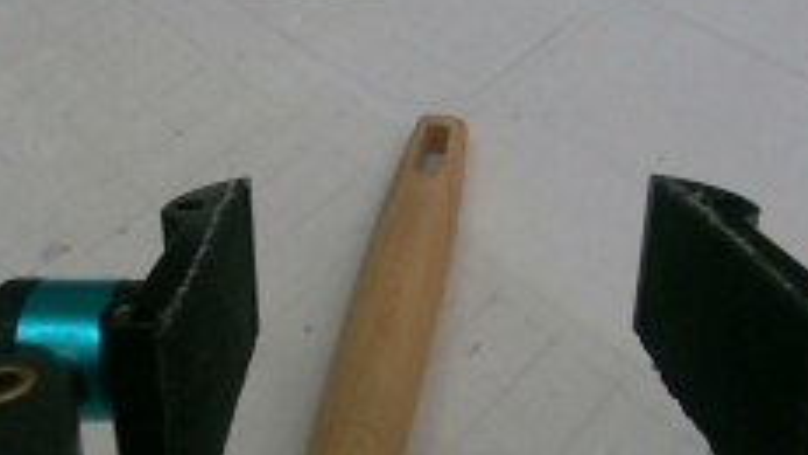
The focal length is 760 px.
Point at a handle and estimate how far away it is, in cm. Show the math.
Position in the image: (369, 407)
Endpoints: (346, 305), (434, 328)
Span in the image = sqrt((434 - 346)^2 + (328 - 305)^2) = 91 px
True span: about 2.2 cm
Distance from the camera = focal length * true span / span in the image = 760 * 2.2 / 91 = 18.4 cm
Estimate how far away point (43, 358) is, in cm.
6.9
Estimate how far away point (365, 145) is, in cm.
24.2
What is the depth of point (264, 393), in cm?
19.3
